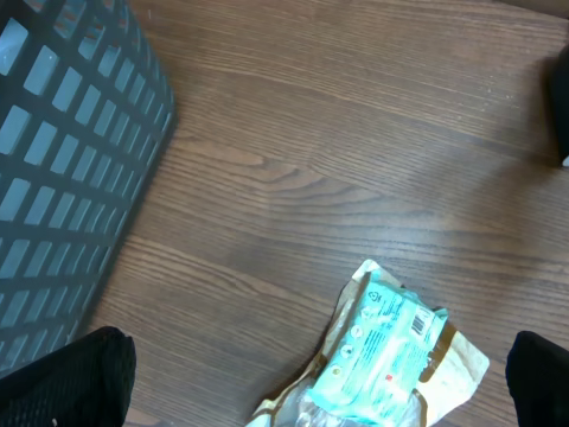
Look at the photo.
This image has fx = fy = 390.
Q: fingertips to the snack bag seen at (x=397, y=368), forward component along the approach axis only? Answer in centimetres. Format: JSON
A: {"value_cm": 17.0}
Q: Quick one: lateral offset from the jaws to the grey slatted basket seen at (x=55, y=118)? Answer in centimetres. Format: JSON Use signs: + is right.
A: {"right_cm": -15.7}
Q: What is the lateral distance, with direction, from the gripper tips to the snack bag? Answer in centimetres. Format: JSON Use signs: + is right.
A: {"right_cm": 7.3}
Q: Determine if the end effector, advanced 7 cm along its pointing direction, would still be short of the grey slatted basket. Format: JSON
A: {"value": true}
